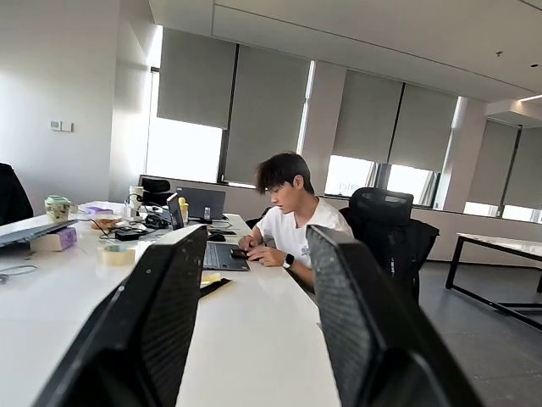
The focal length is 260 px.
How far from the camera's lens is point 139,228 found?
118.3cm

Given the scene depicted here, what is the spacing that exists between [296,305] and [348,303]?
0.643 m

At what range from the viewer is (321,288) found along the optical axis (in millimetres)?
84

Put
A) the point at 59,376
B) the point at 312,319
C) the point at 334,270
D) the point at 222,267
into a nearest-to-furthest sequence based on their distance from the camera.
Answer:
the point at 59,376, the point at 334,270, the point at 312,319, the point at 222,267

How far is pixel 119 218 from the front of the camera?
125.9cm

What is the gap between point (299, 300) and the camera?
2.292 feet

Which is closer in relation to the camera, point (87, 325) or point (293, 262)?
point (87, 325)

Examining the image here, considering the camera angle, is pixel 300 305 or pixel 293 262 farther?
pixel 293 262

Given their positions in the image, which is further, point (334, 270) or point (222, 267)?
point (222, 267)

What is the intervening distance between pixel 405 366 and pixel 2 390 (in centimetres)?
51.5

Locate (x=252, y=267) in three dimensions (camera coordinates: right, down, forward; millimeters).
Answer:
(-46, 177, 909)

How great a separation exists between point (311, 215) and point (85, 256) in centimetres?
78.4

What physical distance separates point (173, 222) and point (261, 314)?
80.6cm

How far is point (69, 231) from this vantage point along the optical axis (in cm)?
90.1

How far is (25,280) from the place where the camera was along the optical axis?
2.086ft

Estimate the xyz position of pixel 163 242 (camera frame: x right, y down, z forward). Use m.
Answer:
(-0.031, 0.008, 0.079)

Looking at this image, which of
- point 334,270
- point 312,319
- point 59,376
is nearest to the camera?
point 59,376

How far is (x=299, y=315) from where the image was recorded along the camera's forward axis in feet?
2.059

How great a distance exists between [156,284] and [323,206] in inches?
37.75

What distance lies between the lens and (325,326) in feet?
0.261

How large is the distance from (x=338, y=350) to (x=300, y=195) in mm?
912

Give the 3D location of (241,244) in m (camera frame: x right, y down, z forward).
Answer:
(-0.102, 0.115, 1.091)

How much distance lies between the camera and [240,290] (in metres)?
0.719
